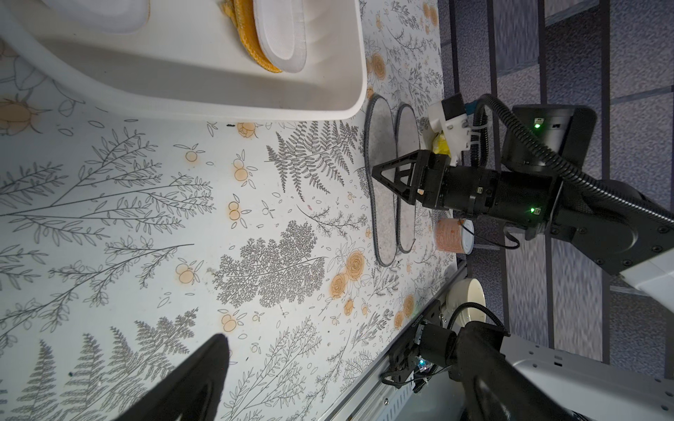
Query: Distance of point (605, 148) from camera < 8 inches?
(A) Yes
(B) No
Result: B
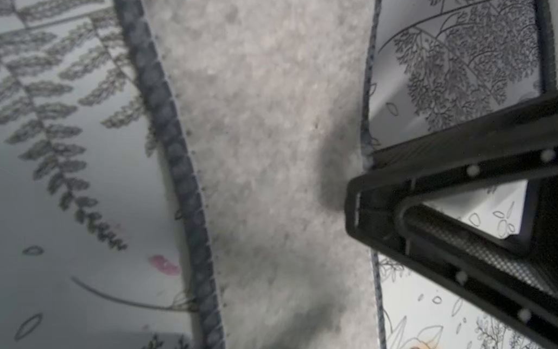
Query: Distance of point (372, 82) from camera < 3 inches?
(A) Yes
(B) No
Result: B
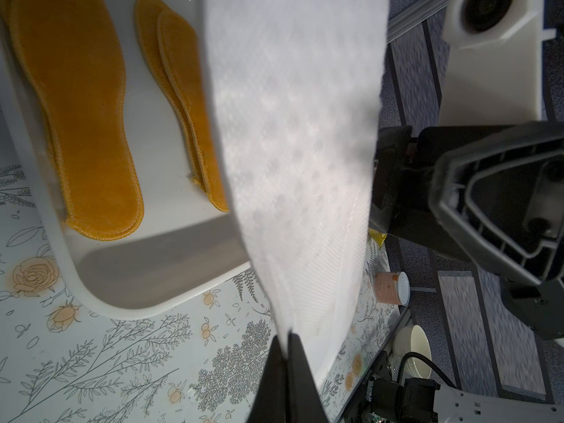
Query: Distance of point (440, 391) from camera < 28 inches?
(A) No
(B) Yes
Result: B
